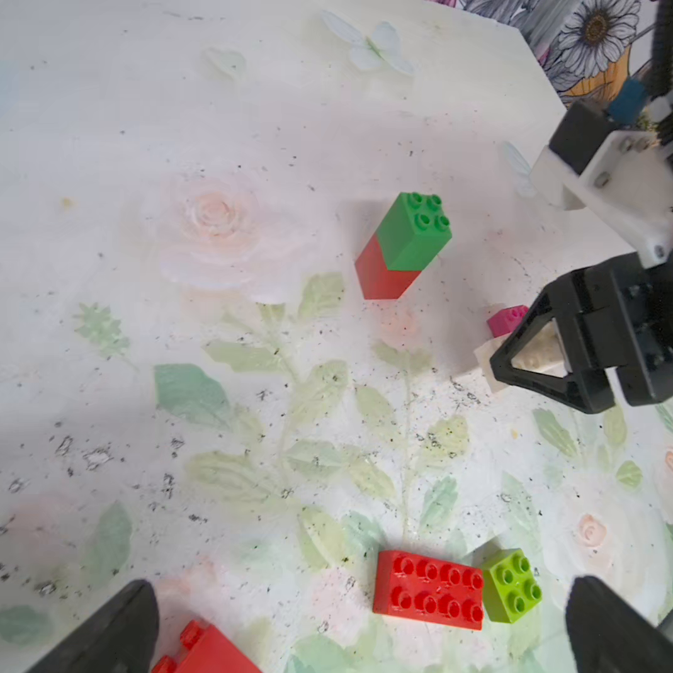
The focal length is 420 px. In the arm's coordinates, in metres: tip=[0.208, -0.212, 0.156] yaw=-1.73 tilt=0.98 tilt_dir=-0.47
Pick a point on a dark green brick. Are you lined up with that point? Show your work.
Dark green brick: pixel (412, 231)
Where the gripper would land if it went straight down: (247, 590)
Gap right in the picture ~ 0.070 m
Gap up in the picture ~ 0.196 m
Picture right, in the arm's axes = (cos(yaw), sin(yaw)) = (cos(-1.73), sin(-1.73)) = (-0.159, -0.987)
Picture up, in the arm's axes = (-sin(yaw), cos(yaw)) = (0.987, -0.159)
Move = gap right * picture right + gap up * picture up = 0.070 * (-0.159, -0.987) + 0.196 * (0.987, -0.159) = (0.182, -0.100) m
New position = tip + move = (0.208, -0.212) + (0.182, -0.100) = (0.390, -0.312) m
Length of the move = sqrt(0.182**2 + (-0.100)**2) = 0.208 m
Lined up (within 0.02 m)? 0.208 >= 0.02, so no
